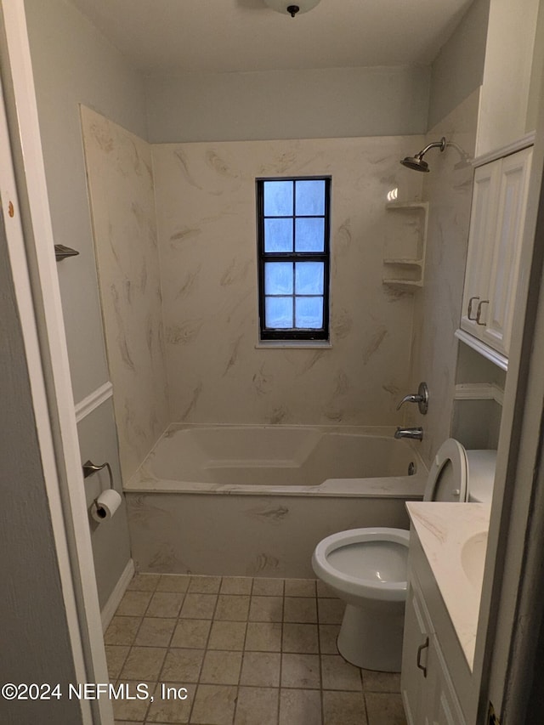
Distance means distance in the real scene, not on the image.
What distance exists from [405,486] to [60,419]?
6.38 feet

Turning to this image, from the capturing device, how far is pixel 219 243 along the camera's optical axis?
2834 mm

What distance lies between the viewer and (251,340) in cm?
296

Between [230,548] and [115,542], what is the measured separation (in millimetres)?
556

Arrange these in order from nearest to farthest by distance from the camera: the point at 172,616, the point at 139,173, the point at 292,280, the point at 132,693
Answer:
the point at 132,693
the point at 172,616
the point at 139,173
the point at 292,280

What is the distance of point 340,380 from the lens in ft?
9.80

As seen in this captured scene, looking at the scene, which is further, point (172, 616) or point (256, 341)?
point (256, 341)

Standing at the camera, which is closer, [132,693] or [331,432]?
[132,693]

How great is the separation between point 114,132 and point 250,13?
0.78m

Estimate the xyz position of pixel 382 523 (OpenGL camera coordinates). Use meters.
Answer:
(0.53, -0.78, -2.30)

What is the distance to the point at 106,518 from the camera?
1973mm

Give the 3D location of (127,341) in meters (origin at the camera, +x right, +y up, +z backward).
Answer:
(-0.72, 0.11, -2.37)

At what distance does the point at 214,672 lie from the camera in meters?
1.85

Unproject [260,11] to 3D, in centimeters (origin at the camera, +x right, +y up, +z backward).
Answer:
(-5, 142, -192)

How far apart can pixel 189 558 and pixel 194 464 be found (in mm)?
655

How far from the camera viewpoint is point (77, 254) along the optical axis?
1.75m

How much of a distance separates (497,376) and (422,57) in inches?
66.1

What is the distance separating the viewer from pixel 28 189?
61 cm

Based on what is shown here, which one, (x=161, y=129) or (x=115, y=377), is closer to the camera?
(x=115, y=377)

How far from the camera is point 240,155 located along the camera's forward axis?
2695 millimetres

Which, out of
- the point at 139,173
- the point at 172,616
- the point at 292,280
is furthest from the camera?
the point at 292,280

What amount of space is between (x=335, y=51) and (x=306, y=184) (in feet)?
2.30

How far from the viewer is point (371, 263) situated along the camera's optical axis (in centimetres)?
279
